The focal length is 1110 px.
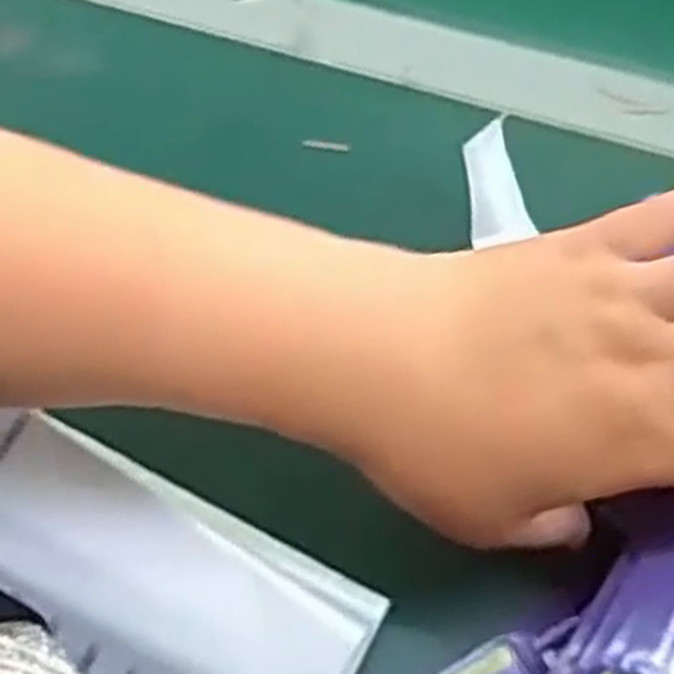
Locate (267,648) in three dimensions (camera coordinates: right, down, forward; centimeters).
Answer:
(-2.3, 10.1, 36.9)

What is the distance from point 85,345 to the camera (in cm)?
29.3

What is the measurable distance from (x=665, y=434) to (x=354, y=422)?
84mm

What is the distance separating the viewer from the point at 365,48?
524mm

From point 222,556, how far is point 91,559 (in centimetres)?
4.7

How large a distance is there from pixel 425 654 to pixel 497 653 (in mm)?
25

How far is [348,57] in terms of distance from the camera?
1.723ft

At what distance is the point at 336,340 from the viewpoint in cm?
28.9

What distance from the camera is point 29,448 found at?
0.38 metres

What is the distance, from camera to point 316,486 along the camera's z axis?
1.442 ft

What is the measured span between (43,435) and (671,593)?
211 mm

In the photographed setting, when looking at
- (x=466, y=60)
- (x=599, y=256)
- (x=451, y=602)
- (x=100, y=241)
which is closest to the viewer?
(x=100, y=241)

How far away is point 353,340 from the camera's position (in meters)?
0.29

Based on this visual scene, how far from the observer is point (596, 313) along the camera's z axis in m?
0.31

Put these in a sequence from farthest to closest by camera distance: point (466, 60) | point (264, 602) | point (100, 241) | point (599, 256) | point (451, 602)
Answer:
point (466, 60), point (451, 602), point (264, 602), point (599, 256), point (100, 241)

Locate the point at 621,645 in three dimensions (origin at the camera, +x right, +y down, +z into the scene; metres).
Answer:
(0.085, 0.092, 0.344)

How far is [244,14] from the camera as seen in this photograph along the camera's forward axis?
536 millimetres

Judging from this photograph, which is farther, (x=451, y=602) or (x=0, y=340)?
(x=451, y=602)

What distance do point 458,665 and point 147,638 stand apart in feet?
0.36

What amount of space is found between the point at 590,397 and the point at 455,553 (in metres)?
0.14

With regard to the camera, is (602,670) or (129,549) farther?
(129,549)

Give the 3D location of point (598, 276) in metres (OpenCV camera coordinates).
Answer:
(0.074, -0.017, 0.316)
